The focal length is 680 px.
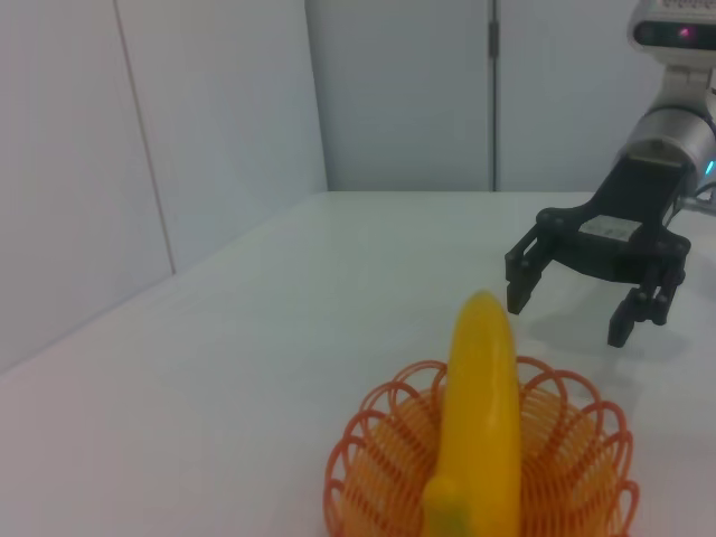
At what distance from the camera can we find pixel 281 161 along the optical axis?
2.899 ft

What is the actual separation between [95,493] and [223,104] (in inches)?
19.29

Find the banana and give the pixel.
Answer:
(482, 418)

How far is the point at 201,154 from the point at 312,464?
44.2 centimetres

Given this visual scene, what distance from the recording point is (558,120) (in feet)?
2.86

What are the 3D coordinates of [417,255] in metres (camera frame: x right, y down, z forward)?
(0.068, -0.016, 0.685)

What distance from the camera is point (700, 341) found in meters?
0.47

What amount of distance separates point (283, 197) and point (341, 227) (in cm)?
12.8

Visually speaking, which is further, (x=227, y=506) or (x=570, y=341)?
(x=570, y=341)

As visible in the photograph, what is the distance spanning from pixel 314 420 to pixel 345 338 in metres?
0.11

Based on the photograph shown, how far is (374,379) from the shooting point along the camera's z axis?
1.504 ft

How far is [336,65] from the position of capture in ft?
3.11

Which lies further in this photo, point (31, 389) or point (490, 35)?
point (490, 35)

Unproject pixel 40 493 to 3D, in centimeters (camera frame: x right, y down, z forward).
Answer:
(-16.9, 12.2, 37.7)

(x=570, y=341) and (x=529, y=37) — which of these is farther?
(x=529, y=37)

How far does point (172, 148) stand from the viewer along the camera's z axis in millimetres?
683

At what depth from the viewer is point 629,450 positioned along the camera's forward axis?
0.28m

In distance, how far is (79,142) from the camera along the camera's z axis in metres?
0.57
